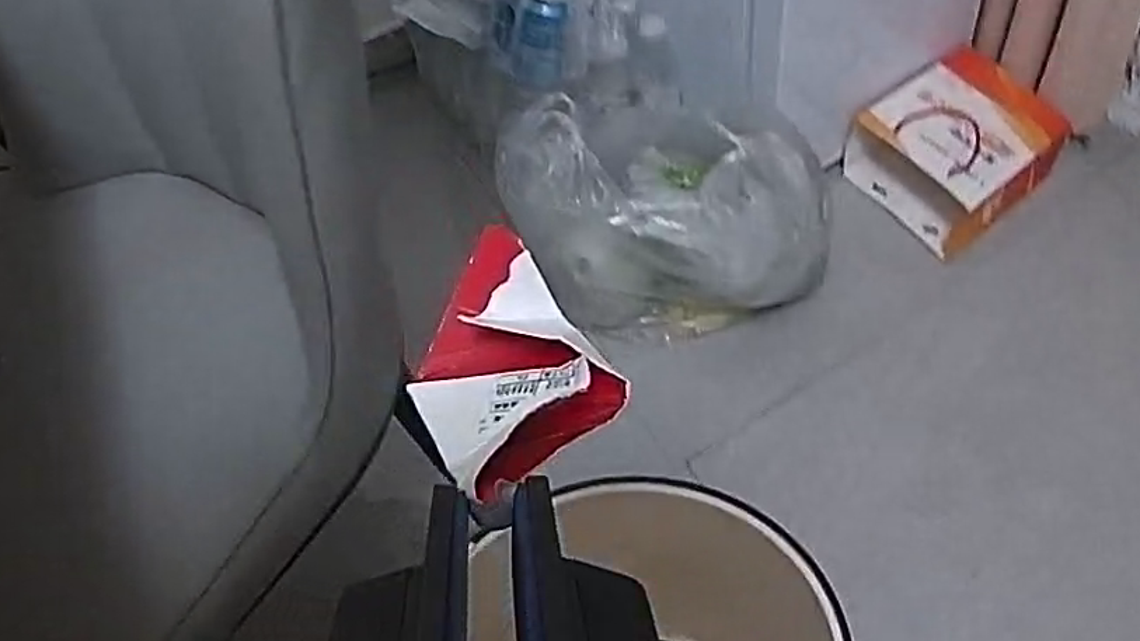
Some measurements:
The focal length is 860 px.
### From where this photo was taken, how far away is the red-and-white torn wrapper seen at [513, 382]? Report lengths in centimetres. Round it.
Approximately 16cm.

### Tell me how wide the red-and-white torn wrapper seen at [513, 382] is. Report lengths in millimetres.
That'd be about 34mm.

